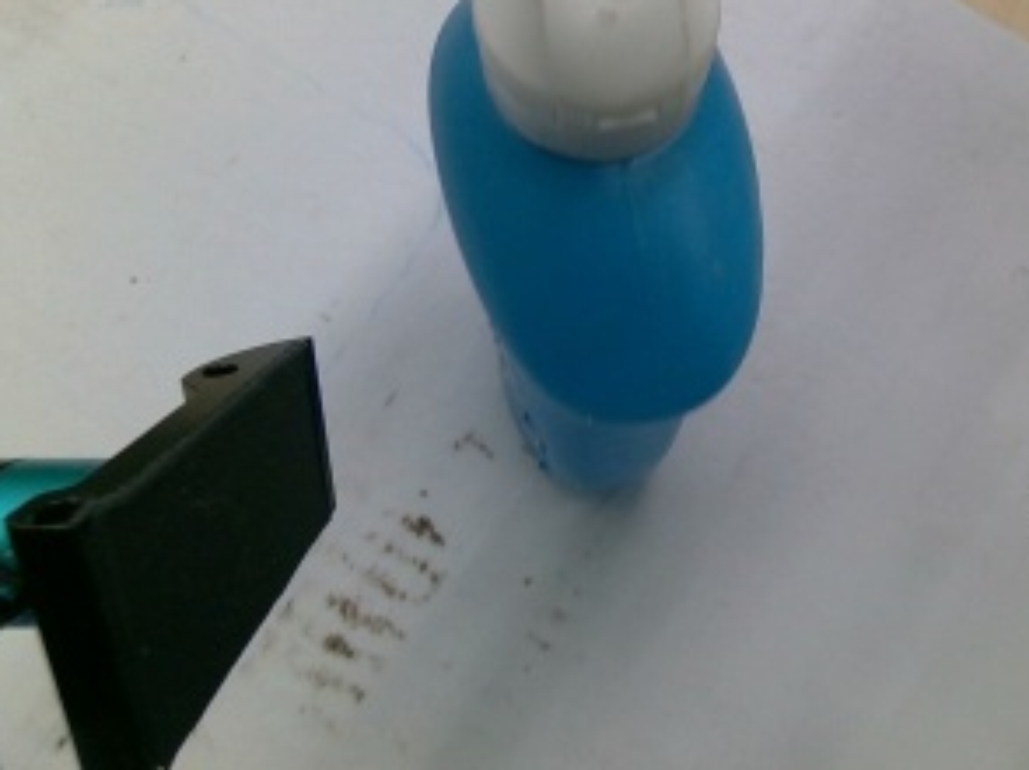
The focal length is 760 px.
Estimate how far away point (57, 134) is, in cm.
28.8
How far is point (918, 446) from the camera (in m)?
0.281
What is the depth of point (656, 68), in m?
0.094
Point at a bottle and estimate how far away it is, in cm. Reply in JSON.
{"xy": [586, 113], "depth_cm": 9.7}
